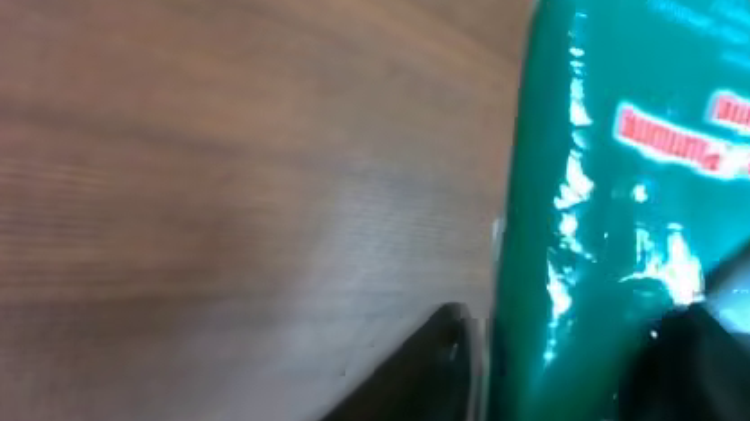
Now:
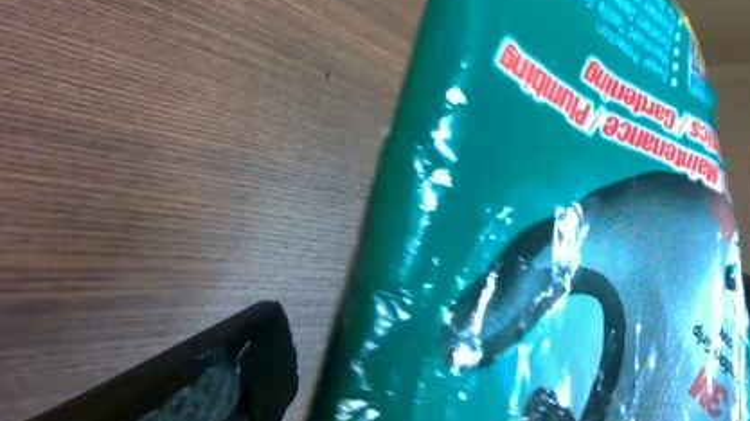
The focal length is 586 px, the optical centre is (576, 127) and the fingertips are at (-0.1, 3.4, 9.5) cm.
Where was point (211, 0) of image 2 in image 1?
[284, 5]
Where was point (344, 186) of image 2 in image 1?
[417, 179]
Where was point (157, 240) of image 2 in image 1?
[248, 235]
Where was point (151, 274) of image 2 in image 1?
[245, 268]
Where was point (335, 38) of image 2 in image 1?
[399, 37]
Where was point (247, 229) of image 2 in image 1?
[328, 223]
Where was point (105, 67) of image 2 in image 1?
[194, 74]
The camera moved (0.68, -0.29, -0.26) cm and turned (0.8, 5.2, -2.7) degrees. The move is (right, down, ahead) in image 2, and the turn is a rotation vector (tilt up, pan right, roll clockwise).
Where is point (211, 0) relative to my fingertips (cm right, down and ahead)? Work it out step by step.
Match in image 1: (284, 5)
Lens distortion: small, but there's too little parallax to triangulate reliably
Depth ~ 24.7 cm
Right of the camera ~ -15.6 cm
Down from the camera ~ -5.4 cm
Offset = (right, down, depth) - fingertips = (-15.6, -5.4, 24.7) - (-0.1, 3.4, 9.5) = (-15.5, -8.8, 15.2) cm
If I closed now, would that point be between the fingertips? no
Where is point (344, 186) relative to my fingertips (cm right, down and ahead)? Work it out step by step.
Match in image 1: (417, 179)
Lens distortion: small
Corrected for the turn = (417, 179) rotated by (-0.8, -5.2, 2.7) degrees = (355, 180)
Shift in x = 355 - 344 = 11 px
Pixels from centre = 355 - 576 = -221 px
Depth = (focal length * move right - pixels from centre * move ahead) / shift = (586 * 0.68 - (-221) * (-0.26)) / 11 = (398.48 - 57.46) / 11 = 341.02 / 11 = 31.0 cm
Right of the camera = (x - centre x) * depth / focal length = (344 - 576) * 31.0 / 586 = -12.3 cm
Down from the camera = (y - centre y) * depth / focal length = (186 - 127) * 31.0 / 586 = 3.1 cm
Offset = (right, down, depth) - fingertips = (-12.3, 3.1, 31.0) - (-0.1, 3.4, 9.5) = (-12.2, -0.3, 21.5) cm
If I closed now, would that point be between the fingertips? no
